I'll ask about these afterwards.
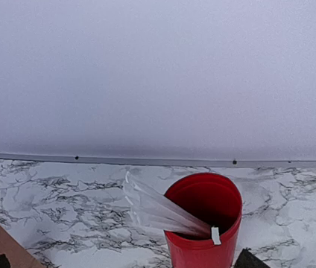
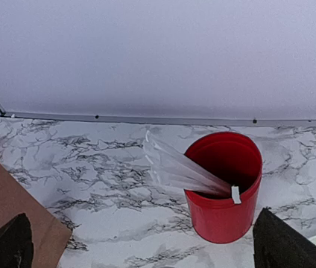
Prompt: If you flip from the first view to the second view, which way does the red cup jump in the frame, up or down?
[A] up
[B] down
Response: [A]

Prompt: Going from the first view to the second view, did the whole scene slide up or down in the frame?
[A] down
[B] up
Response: [B]

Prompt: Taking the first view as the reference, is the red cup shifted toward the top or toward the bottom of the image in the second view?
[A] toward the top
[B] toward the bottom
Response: [A]

